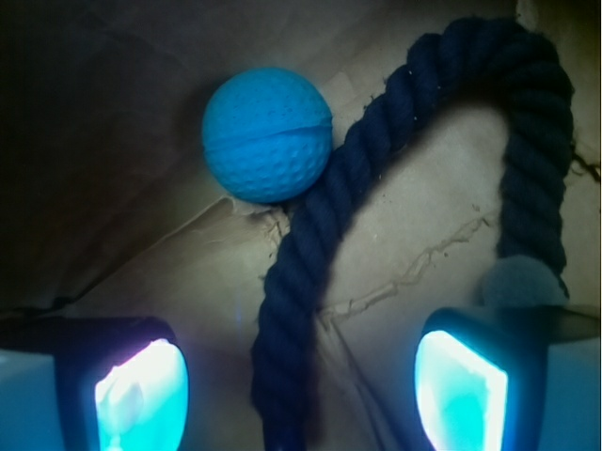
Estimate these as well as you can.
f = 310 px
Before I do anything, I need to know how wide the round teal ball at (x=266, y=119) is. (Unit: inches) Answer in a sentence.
The true width of the round teal ball at (x=266, y=119) is 1.5 inches.
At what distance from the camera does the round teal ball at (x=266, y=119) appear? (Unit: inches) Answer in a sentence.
The range from the camera to the round teal ball at (x=266, y=119) is 3.2 inches.
